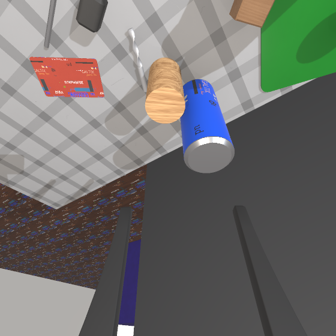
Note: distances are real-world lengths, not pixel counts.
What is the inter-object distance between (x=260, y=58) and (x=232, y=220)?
47.2cm

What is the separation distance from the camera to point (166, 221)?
0.761m

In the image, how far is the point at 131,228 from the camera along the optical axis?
2.327 meters

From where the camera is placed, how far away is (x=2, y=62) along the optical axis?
262mm

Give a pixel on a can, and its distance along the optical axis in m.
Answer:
(204, 129), 0.200 m

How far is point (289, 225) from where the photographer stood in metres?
0.518

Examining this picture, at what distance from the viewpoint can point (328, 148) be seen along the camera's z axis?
1.872 ft

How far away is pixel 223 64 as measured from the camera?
0.267 metres

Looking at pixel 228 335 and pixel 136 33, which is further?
pixel 228 335

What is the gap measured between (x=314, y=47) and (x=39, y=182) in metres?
0.542

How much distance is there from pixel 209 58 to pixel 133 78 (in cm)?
10.6

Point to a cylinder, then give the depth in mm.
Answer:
(165, 91), 207 mm

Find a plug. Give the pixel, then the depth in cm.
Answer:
(91, 14), 20.5 cm

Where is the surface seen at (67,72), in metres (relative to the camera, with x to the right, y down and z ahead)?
(-0.137, -0.130, 0.271)

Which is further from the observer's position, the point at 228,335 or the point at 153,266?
the point at 153,266

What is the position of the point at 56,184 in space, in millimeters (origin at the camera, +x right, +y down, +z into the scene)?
(-255, 39, 455)

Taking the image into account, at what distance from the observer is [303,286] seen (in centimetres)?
43.6

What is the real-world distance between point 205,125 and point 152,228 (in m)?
0.651

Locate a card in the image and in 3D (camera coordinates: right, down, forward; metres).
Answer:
[68,76], at (-0.137, -0.125, 0.276)

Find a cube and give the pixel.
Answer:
[251, 11]

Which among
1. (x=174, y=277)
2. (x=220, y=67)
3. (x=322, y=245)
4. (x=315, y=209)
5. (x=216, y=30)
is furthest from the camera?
(x=174, y=277)

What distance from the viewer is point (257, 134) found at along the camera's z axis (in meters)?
0.745
